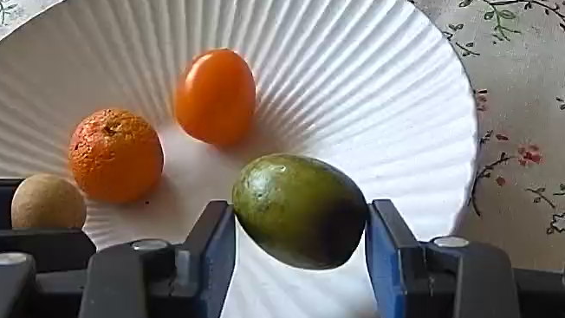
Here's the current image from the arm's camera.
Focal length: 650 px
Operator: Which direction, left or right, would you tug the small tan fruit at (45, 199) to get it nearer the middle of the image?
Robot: right
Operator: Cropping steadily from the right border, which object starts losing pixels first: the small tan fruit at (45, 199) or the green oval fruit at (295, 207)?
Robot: the green oval fruit
